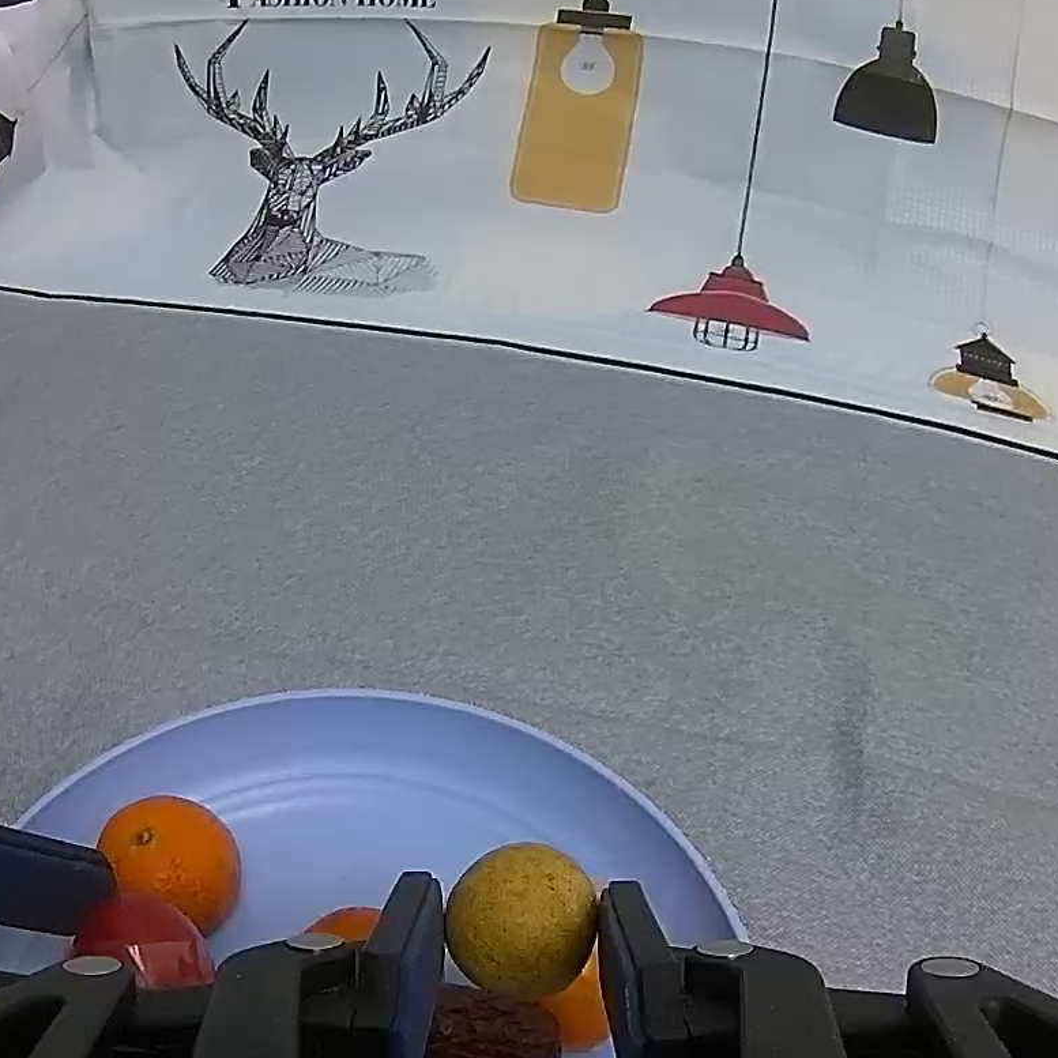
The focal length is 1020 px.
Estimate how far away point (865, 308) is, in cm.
49.7
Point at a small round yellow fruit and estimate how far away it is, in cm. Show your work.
Position in the image: (519, 908)
Edges: (497, 993), (546, 845)
Apparent size = √((546 − 497)² + (993 − 845)²) = 156 px
Physical size ≈ 2.2 cm
Depth = focal length × physical size ÷ apparent size = 1020 × 2.2 ÷ 156 = 14.4 cm
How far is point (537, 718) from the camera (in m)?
0.312
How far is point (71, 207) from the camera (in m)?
0.554
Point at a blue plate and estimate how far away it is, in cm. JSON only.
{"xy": [338, 793], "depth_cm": 27.9}
